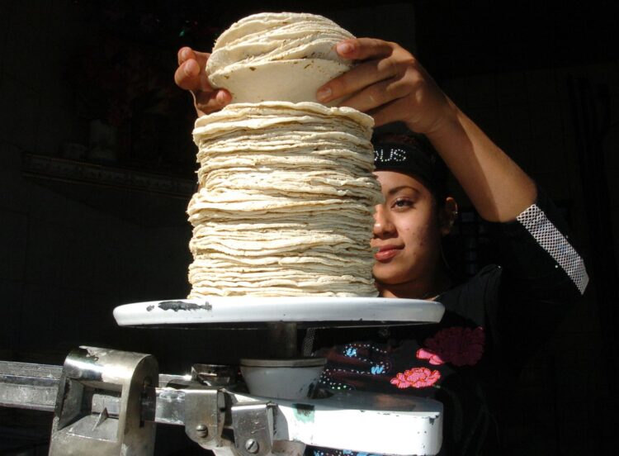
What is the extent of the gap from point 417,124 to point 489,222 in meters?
0.20

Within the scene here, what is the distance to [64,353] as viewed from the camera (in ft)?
4.52

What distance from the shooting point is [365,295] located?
55cm

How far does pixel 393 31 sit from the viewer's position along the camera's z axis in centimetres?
239

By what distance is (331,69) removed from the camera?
21.6 inches

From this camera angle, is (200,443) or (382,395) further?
(382,395)

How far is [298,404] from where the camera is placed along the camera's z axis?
434 millimetres

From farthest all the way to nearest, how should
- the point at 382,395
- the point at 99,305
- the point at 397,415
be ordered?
the point at 99,305
the point at 382,395
the point at 397,415

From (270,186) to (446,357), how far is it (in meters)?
0.48

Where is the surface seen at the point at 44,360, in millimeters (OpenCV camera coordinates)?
(-621, 311, 1278)

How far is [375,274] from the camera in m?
0.90

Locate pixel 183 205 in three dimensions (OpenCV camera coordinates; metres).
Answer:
(-0.40, -0.07, 1.74)

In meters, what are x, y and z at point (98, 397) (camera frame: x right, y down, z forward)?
(-0.17, 0.14, 0.45)

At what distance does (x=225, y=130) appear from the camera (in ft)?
1.83

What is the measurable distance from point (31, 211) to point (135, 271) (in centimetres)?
54

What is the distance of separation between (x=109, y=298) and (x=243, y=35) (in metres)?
1.56

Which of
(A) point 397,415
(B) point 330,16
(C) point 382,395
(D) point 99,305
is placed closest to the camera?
(A) point 397,415

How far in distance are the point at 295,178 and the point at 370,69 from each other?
0.43 feet

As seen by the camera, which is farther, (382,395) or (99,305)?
(99,305)

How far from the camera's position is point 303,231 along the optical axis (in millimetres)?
532

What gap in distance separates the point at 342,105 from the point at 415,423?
1.07ft

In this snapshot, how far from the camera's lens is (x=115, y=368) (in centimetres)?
43
